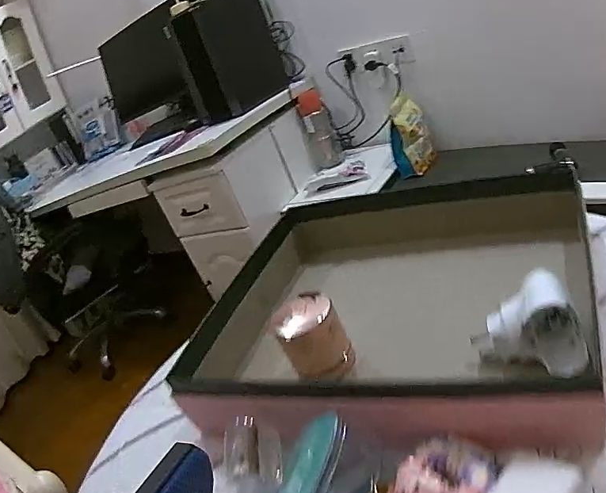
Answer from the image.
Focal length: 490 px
Prompt: Estimate the camera's range to the point at (164,53). (in m) Tell me briefly.
Response: It's roughly 1.62m from the lens.

Prompt: Can you tell how far the point at (198,64) is from the camera? (in m) Tell me briefly.
Response: I'd say 1.35m.

Prompt: Give the depth of the point at (192,214) relative to the camera. (in m) Tell me briefly.
Response: Close to 1.41m.

Prompt: Depth reading at the point at (287,383)? (in m) Tell me briefly.
Response: Approximately 0.28m.

Prompt: How far back from the lens is the point at (189,1)? (in m) Tell me briefly.
Response: Close to 1.30m.

Prompt: Of the point at (149,162) and the point at (515,14), which sits deeper in the scene? Tell me briefly.
Response: The point at (149,162), I'd say.

Prompt: What is the Euclidean distance between the point at (192,214) and the point at (198,64)? (in m) Tell me briefly.
Response: It's about 0.44m.

